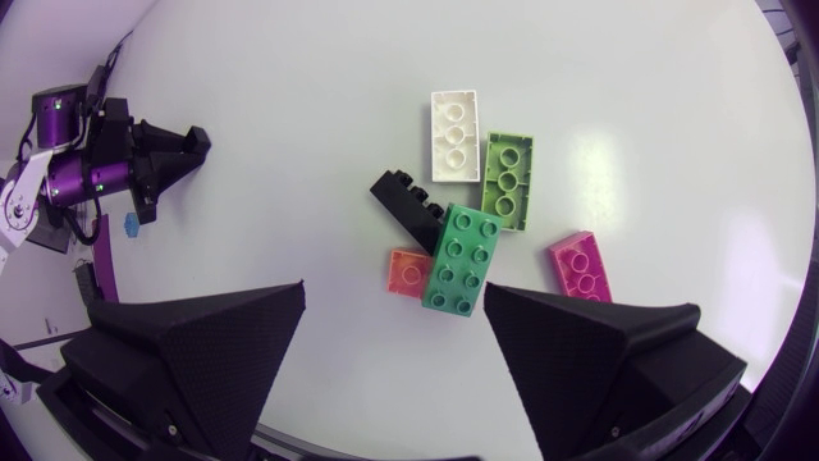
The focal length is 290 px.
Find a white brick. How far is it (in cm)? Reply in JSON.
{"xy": [456, 131], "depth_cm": 18.6}
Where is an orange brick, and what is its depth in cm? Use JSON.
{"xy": [410, 270], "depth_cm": 19.8}
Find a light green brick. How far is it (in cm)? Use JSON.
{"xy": [508, 179], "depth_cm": 18.3}
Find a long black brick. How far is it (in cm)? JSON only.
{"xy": [408, 209], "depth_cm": 18.5}
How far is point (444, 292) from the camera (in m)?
0.17
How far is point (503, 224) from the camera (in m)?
0.18
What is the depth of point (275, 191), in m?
0.25
